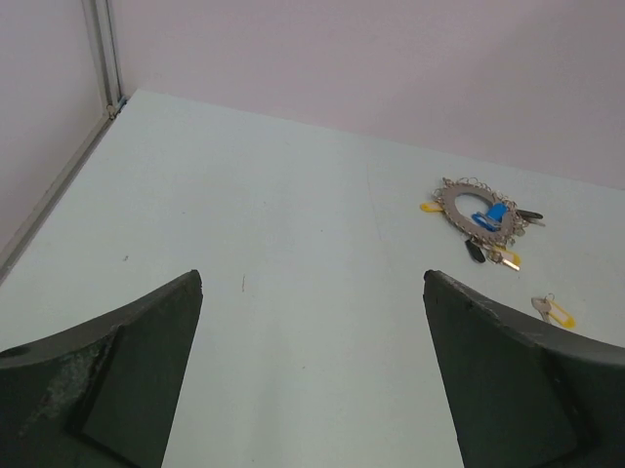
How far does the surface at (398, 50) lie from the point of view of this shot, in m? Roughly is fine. 0.63m
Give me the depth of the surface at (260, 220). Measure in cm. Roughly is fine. 53cm
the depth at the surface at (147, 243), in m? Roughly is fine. 0.46m
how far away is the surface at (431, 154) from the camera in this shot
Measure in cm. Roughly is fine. 75cm
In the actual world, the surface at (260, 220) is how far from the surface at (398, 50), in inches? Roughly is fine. 15in
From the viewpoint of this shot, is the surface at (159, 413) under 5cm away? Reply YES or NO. NO
